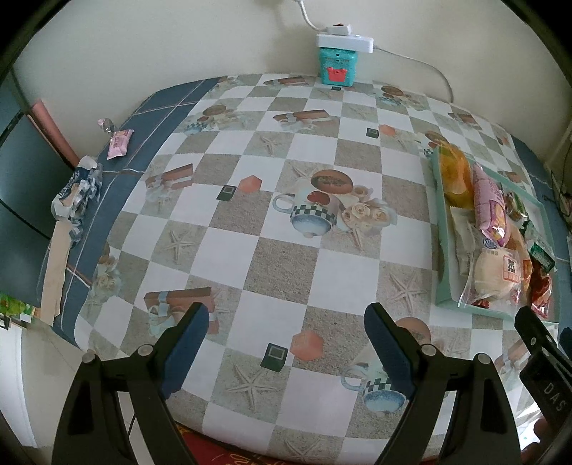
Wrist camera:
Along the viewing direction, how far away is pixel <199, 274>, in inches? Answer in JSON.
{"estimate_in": 9}

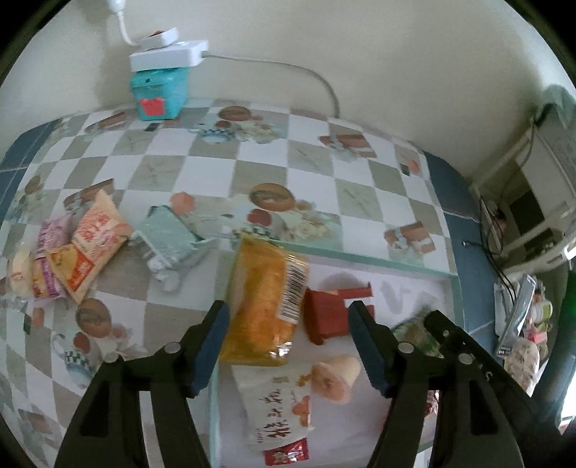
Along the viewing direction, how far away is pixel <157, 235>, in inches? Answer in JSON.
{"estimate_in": 7}

